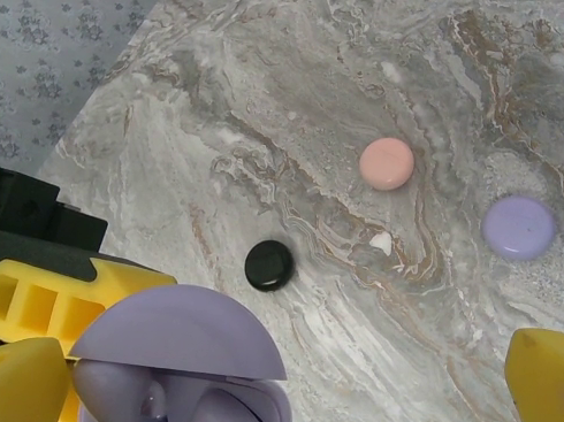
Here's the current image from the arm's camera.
Side to side, the width of the pink round disc at x=386, y=163 is about 1.9 inches.
The pink round disc at x=386, y=163 and the purple disc at x=518, y=227 are 4.7 inches apart.
Judging by eye, the purple disc at x=518, y=227 is 13.1 inches from the camera.
